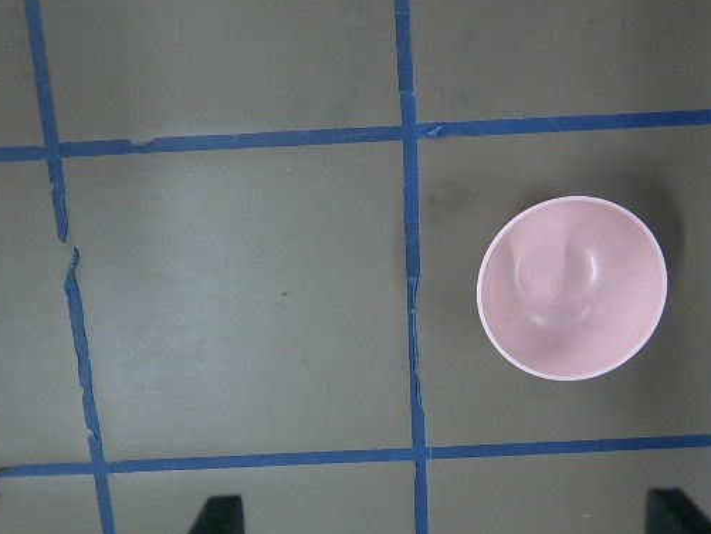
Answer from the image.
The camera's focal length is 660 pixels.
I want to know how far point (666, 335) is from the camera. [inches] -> about 18 in
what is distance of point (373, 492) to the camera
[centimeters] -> about 50 cm
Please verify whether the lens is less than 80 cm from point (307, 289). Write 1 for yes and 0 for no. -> 1
